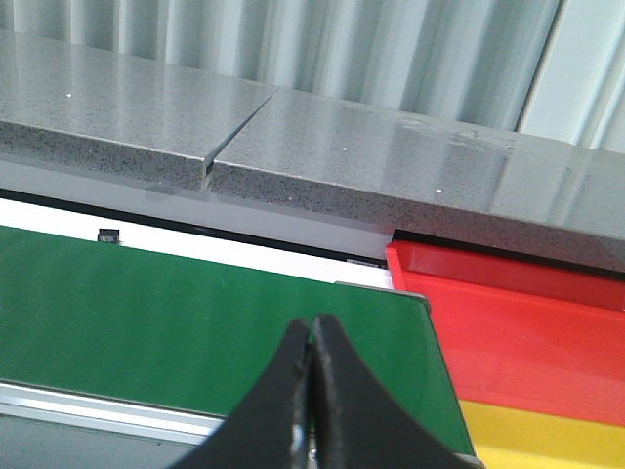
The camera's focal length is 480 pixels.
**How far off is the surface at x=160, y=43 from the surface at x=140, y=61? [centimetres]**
8.7 centimetres.

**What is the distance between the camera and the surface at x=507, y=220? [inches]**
20.7 inches.

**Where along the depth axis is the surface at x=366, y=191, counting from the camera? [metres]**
0.522 metres.

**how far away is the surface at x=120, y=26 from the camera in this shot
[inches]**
41.9 inches.

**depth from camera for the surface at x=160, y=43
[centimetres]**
108.0 centimetres.

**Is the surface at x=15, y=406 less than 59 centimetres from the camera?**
Yes.

